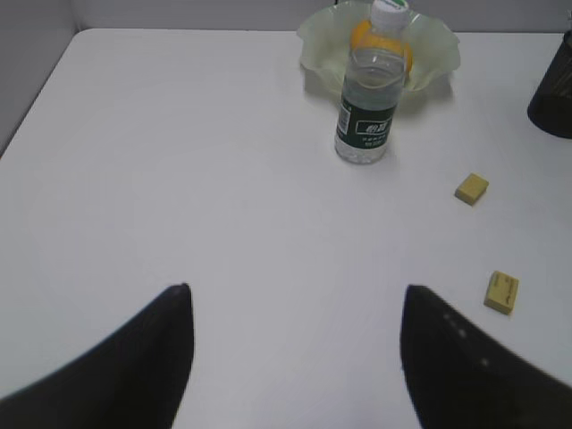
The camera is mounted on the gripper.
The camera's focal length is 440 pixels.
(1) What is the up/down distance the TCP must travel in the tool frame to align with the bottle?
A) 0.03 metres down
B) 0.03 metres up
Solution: B) 0.03 metres up
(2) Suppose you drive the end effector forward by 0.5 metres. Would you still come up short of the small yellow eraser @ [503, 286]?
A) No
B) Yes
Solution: A) No
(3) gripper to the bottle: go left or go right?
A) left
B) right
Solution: B) right
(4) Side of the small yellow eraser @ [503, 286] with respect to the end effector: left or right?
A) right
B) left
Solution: A) right
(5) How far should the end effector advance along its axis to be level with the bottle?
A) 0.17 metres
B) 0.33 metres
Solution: B) 0.33 metres
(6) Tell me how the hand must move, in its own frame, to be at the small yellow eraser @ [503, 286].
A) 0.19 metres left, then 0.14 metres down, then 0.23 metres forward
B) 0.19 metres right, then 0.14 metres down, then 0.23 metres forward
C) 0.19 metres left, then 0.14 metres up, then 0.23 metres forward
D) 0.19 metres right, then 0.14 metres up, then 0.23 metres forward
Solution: B) 0.19 metres right, then 0.14 metres down, then 0.23 metres forward
